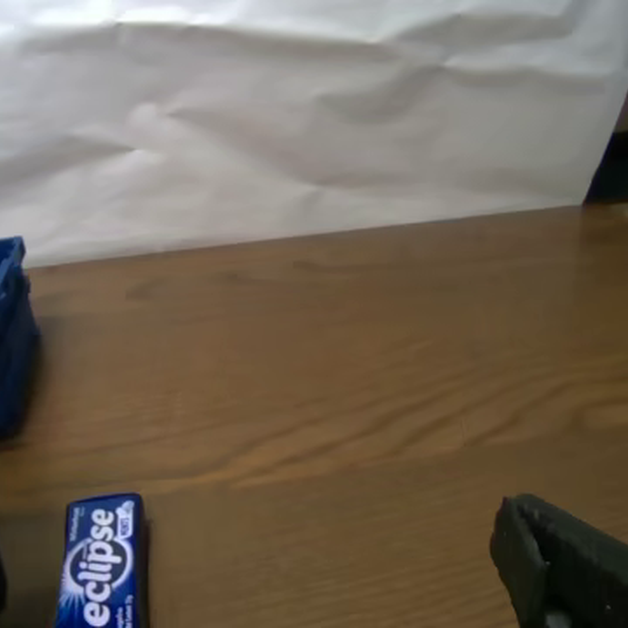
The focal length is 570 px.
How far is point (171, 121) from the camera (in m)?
0.547
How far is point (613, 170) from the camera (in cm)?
78.2
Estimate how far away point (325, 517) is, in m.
0.304
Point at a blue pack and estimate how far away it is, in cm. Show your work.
Position in the image: (103, 593)
Endpoints: (63, 560), (145, 560)
Size in pixels = 145 - 63 = 82 px
Physical size ~ 3.8 cm
Distance from the camera = focal length * physical size / size in pixels = 570 * 3.8 / 82 = 26.4 cm
